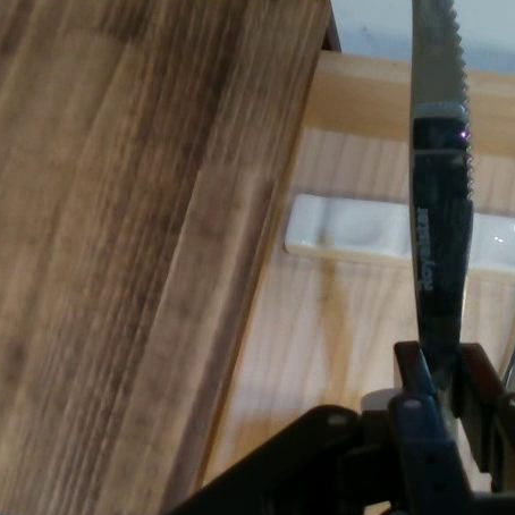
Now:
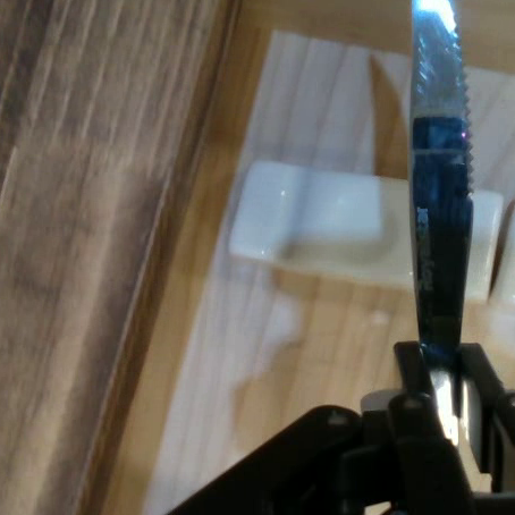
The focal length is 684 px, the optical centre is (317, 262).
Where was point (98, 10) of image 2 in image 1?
[240, 108]
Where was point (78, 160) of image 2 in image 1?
[232, 175]
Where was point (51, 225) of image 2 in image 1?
[219, 204]
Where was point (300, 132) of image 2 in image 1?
[321, 180]
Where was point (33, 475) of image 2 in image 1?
[213, 320]
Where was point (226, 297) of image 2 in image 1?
[280, 275]
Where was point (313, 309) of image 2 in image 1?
[332, 278]
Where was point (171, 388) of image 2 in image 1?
[248, 329]
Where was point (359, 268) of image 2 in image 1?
[359, 248]
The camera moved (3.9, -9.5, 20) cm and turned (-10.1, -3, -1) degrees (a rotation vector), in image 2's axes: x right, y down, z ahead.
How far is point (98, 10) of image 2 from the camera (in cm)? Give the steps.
In image 1: (240, 108)
Lens distortion: small
Without the rotation = (240, 108) rotated by (10.1, 3, 1) degrees = (277, -25)
Shift in x = 277 − 98 = 179 px
Pixels from centre = 277 − 317 = -40 px
Depth = (focal length × move right − pixels from centre × move ahead) ÷ shift = (684 × 3.9 − (-40) × 20) ÷ 179 = (2667.6 − (-800)) ÷ 179 = 3467.6 ÷ 179 = 19.4 cm
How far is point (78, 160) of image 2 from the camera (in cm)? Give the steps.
In image 1: (232, 175)
Lens distortion: small
Without the rotation = (232, 175) rotated by (10.1, 3, 1) degrees = (268, 48)
Shift in x = 268 − 78 = 190 px
Pixels from centre = 268 − 317 = -49 px
Depth = (focal length × move right − pixels from centre × move ahead) ÷ shift = (684 × 3.9 − (-49) × 20) ÷ 190 = (2667.6 − (-980)) ÷ 190 = 3647.6 ÷ 190 = 19.2 cm
